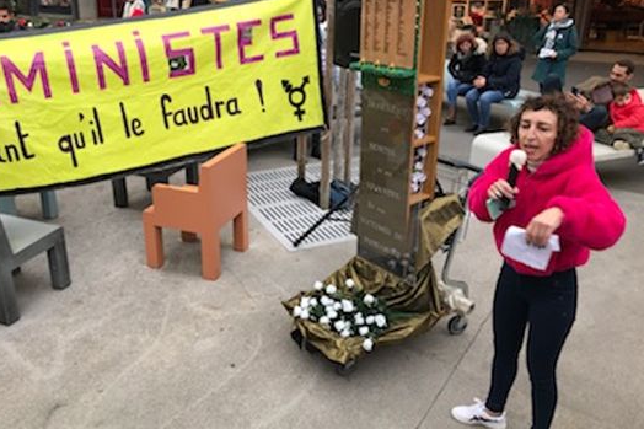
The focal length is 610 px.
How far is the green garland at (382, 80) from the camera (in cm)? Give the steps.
Opposite edges: (350, 67), (415, 74)
True span ≈ 35.0 cm
Span in the image = √((415 − 350)² + (74 − 67)²) = 65 px
Distance from the camera = focal length × true span / span in the image = 610 × 35.0 / 65 = 328.5 cm
